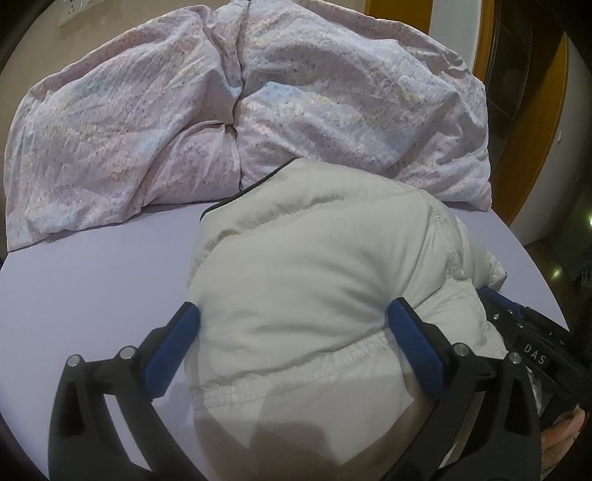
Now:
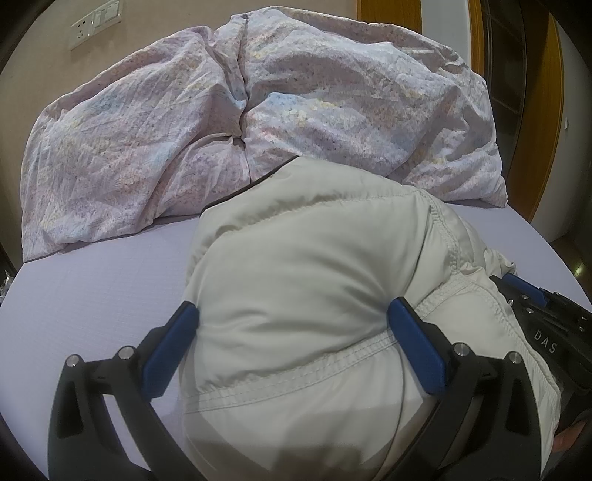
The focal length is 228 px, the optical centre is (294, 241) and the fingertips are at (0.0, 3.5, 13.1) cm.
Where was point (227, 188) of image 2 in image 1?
[218, 180]
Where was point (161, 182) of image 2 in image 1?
[150, 170]
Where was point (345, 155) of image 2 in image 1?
[337, 152]
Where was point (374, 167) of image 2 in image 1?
[365, 166]
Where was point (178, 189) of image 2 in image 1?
[168, 179]
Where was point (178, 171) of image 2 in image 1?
[168, 160]
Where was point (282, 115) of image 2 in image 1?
[279, 107]
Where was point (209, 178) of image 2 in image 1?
[199, 169]
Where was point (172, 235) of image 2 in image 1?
[162, 226]
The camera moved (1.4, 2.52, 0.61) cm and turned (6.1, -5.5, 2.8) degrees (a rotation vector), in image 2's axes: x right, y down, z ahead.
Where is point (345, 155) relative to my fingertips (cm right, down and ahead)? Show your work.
Same point in image 1: (337, 152)
Lens distortion: small
With the camera's turn undone = (337, 152) rotated by (-6.1, 5.5, -2.8) degrees = (354, 175)
Disparity in y = 175 - 155 = 20 px
Pixels from centre = 175 - 241 = -66 px
Depth = (focal length * move down - pixels from centre * move ahead) / disparity = (228 * 2.52 - (-66) * 0.61) / 20 = (574.56 - (-40.26)) / 20 = 614.82 / 20 = 30.7 cm
Right of the camera ~ 7.3 cm
Down from the camera ~ -12.6 cm
Offset = (right, down, depth) - fingertips = (7.3, -12.6, 30.7) - (0.0, 3.5, 13.1) = (7.3, -16.1, 17.6) cm
Between the fingers? no
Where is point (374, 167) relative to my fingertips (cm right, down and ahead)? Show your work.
Same point in image 1: (365, 166)
Lens distortion: small
With the camera's turn undone = (365, 166) rotated by (-6.1, 5.5, -2.8) degrees = (384, 186)
Disparity in y = 186 - 167 = 19 px
Pixels from centre = 186 - 241 = -55 px
Depth = (focal length * move down - pixels from centre * move ahead) / disparity = (228 * 2.52 - (-55) * 0.61) / 19 = (574.56 - (-33.55)) / 19 = 608.11 / 19 = 32.0 cm
Right of the camera ~ 12.2 cm
Down from the camera ~ -11.4 cm
Offset = (right, down, depth) - fingertips = (12.2, -11.4, 32.0) - (0.0, 3.5, 13.1) = (12.2, -14.9, 18.9) cm
Between the fingers? no
